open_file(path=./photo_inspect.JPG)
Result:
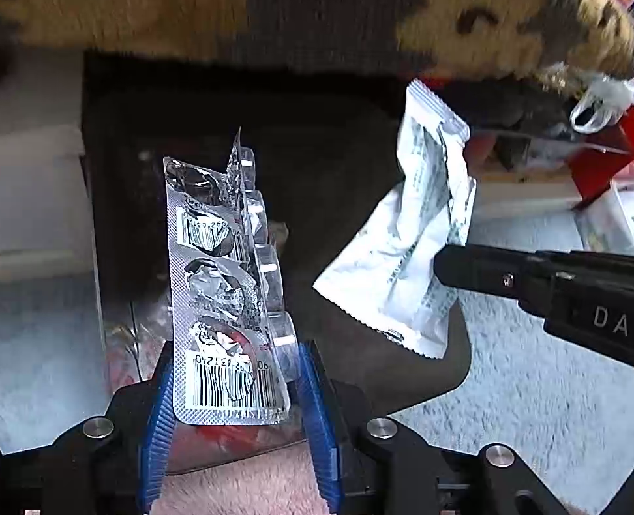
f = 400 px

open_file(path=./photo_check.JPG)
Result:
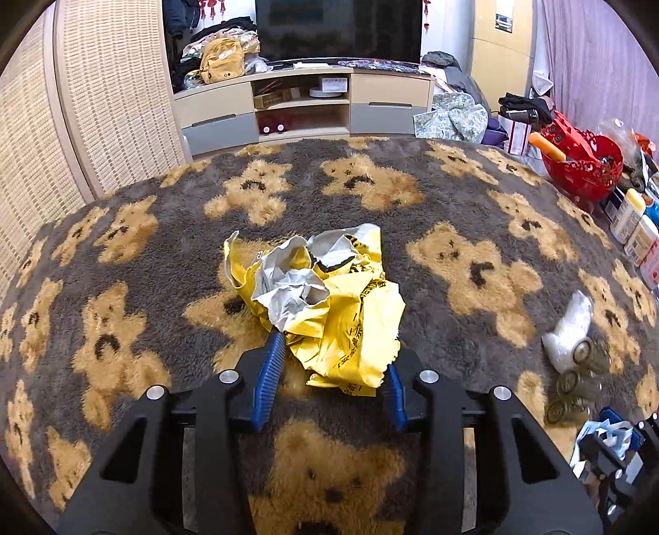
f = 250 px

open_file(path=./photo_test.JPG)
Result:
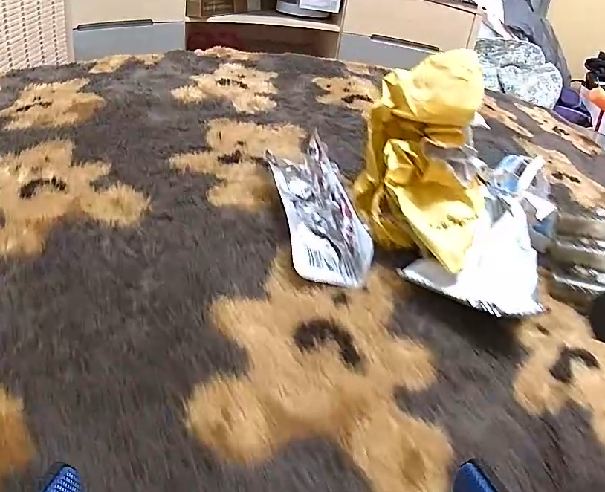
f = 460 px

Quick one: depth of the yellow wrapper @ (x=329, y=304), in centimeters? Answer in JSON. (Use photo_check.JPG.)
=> {"value_cm": 10.4}
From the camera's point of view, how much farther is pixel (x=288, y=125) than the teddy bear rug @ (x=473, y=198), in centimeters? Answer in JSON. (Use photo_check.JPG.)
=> {"value_cm": 101.7}
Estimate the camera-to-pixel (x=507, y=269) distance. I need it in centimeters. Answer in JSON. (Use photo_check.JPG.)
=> {"value_cm": 17.7}
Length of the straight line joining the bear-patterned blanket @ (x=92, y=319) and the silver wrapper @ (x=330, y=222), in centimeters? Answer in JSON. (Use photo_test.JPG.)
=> {"value_cm": 12.1}
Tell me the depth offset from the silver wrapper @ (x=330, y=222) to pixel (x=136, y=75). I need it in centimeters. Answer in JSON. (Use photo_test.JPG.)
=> {"value_cm": 18.7}
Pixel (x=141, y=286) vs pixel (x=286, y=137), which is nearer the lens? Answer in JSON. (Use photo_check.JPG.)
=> {"value": "pixel (x=141, y=286)"}
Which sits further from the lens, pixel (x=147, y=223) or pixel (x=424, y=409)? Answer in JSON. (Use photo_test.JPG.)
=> {"value": "pixel (x=147, y=223)"}
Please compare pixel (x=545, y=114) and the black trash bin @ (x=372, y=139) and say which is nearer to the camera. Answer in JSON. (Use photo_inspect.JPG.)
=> {"value": "black trash bin @ (x=372, y=139)"}
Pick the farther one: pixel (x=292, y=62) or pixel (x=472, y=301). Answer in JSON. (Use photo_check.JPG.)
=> {"value": "pixel (x=292, y=62)"}
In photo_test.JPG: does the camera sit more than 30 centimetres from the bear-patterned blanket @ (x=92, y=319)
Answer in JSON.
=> {"value": false}
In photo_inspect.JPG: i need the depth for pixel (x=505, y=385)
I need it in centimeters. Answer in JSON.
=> {"value_cm": 51.4}
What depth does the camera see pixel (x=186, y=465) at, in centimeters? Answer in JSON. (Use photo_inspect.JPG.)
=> {"value_cm": 14.1}
